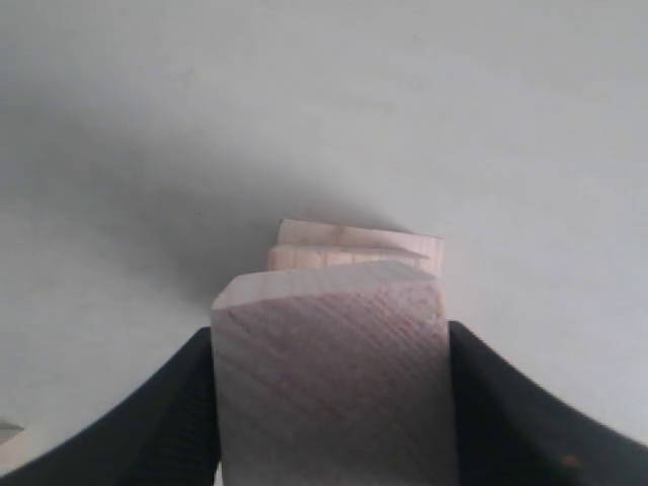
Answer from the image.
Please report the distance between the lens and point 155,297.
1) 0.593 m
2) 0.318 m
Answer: 2) 0.318 m
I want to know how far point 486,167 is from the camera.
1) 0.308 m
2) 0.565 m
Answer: 1) 0.308 m
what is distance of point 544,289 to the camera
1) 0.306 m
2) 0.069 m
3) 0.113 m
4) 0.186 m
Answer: 1) 0.306 m
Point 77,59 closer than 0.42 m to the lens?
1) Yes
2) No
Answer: 1) Yes
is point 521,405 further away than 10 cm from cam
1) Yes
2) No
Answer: 2) No
